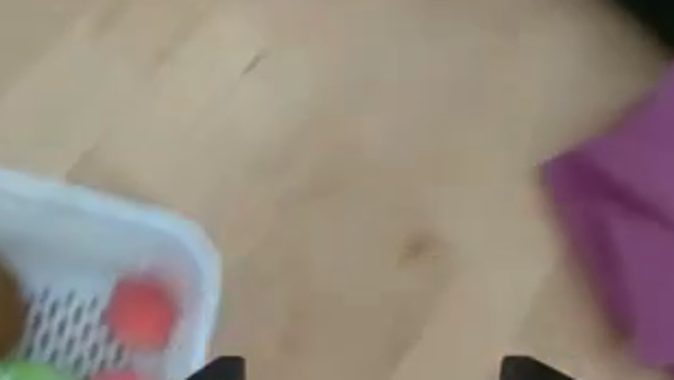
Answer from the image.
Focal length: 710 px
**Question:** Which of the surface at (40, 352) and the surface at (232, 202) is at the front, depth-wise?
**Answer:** The surface at (40, 352) is closest.

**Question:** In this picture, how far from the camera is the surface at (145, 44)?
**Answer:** Estimated at 0.36m.

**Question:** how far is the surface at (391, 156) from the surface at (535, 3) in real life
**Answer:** Around 0.14m, point to point.

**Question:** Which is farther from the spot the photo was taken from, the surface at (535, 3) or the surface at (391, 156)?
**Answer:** That's the surface at (535, 3).

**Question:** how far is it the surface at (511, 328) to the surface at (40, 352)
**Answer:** About 0.24m apart.

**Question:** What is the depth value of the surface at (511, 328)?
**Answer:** It's 0.38m away.

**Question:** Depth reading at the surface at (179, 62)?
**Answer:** The depth is 0.36m.

